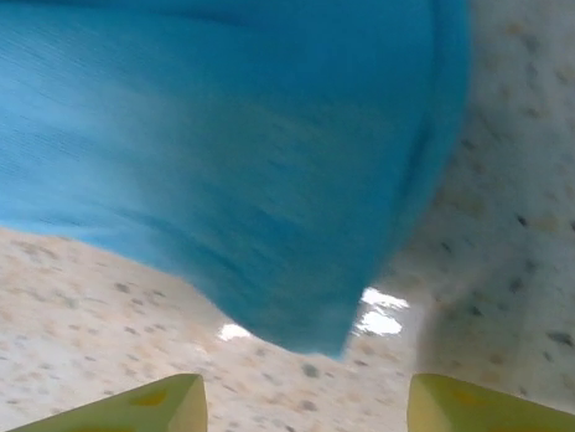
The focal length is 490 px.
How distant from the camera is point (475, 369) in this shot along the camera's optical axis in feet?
0.306

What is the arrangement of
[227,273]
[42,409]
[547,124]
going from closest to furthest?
[547,124] → [227,273] → [42,409]

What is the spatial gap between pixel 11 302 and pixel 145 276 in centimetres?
4.5

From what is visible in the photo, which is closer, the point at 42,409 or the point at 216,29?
the point at 216,29

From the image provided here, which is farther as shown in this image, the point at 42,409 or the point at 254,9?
the point at 42,409

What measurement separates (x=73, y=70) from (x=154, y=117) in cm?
1.6

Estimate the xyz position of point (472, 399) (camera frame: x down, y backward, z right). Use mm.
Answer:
(29, -77, 30)

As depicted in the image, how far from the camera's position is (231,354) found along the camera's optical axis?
0.111m

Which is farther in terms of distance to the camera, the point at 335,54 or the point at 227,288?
the point at 227,288

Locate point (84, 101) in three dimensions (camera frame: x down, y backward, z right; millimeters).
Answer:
(-20, -87, -36)

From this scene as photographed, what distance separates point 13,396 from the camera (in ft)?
0.472

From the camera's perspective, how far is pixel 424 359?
0.313ft

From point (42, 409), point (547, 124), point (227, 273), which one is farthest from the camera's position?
point (42, 409)

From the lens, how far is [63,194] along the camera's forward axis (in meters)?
0.097

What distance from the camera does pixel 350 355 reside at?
101 millimetres

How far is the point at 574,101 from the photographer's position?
71 millimetres

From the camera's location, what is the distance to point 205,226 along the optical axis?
9.3 cm

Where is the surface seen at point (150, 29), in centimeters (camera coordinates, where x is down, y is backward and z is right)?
(-3.1, -8.2, -2.3)

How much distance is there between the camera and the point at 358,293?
0.092 m

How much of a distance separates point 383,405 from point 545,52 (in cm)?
7.4

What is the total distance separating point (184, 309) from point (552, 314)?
75 mm

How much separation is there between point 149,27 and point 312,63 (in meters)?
0.028
